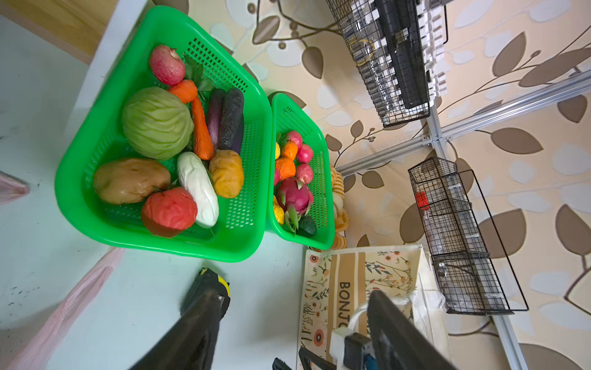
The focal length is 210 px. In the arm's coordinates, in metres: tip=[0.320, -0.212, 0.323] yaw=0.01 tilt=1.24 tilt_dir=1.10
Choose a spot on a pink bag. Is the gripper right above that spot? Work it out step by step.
Pink bag: at (93, 279)
Spot straight below the gripper: (91, 312)
Gap right in the picture ≈ -0.011 m
Gap up in the picture ≈ 0.033 m
Picture right, in the arm's axes = (cos(yaw), sin(yaw)) = (cos(0.01), sin(0.01)) = (1.000, 0.010)
Picture up, in the arm's axes = (-sin(yaw), cos(yaw)) = (-0.010, 1.000)
Move = gap right × picture right + gap up × picture up = -0.011 × (1.000, 0.010) + 0.033 × (-0.010, 1.000) = (-0.011, 0.033) m
New position = tip + move = (0.320, -0.212) + (-0.011, 0.033) = (0.309, -0.179) m
Length of the move = √((-0.011)² + 0.033²) = 0.035 m
Lined up (within 0.02 m)? 0.035 ≥ 0.02, so no
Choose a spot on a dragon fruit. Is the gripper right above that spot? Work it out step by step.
Dragon fruit: at (294, 194)
Spot straight below the gripper: (91, 312)
Gap right in the picture ≈ 0.277 m
Gap up in the picture ≈ 0.231 m
Picture right, in the arm's axes = (cos(yaw), sin(yaw)) = (cos(0.01), sin(0.01)) = (1.000, 0.010)
Picture up, in the arm's axes = (-sin(yaw), cos(yaw)) = (-0.010, 1.000)
Move = gap right × picture right + gap up × picture up = 0.277 × (1.000, 0.010) + 0.231 × (-0.010, 1.000) = (0.275, 0.234) m
New position = tip + move = (0.320, -0.212) + (0.275, 0.234) = (0.595, 0.022) m
Length of the move = √(0.275² + 0.234²) = 0.361 m
Lined up (within 0.02 m)? 0.361 ≥ 0.02, so no
